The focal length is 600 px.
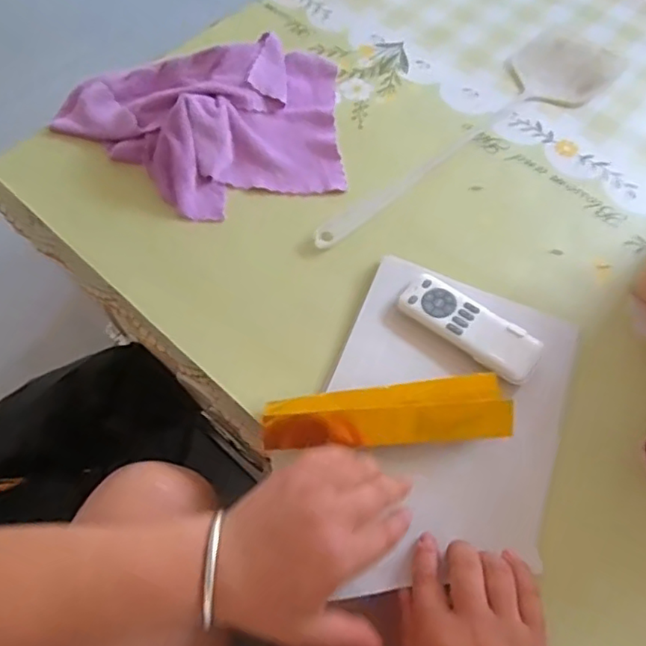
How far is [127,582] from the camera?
355 millimetres

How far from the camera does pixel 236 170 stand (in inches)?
24.56

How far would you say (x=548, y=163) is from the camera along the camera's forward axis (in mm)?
648

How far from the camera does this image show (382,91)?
0.704 metres

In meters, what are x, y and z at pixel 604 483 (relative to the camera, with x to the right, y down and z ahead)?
(0.226, 0.128, 0.480)

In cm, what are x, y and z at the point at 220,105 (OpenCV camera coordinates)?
(-10.7, -22.8, 62.8)

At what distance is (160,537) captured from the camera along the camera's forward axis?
14.49 inches

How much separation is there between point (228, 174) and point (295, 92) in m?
0.138

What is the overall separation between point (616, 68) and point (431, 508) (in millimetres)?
594

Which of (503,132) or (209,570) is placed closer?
(209,570)

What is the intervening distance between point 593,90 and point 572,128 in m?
0.071

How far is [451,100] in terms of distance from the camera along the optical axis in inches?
27.58

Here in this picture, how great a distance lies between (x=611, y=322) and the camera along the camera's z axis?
0.541 m

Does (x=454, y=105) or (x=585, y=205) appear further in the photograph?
(x=454, y=105)

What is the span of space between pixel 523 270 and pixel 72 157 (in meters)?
0.485

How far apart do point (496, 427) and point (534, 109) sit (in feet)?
1.359

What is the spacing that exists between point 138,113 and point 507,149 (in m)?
0.400

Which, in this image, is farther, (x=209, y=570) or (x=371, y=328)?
(x=371, y=328)

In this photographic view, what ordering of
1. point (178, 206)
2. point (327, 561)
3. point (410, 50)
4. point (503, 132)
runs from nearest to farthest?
1. point (327, 561)
2. point (178, 206)
3. point (503, 132)
4. point (410, 50)

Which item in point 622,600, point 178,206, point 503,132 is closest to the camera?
point 622,600

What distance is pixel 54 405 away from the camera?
0.807m

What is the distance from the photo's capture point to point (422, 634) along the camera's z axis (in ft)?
1.210

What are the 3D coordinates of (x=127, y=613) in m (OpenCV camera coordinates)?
(-0.115, 0.170, 0.352)
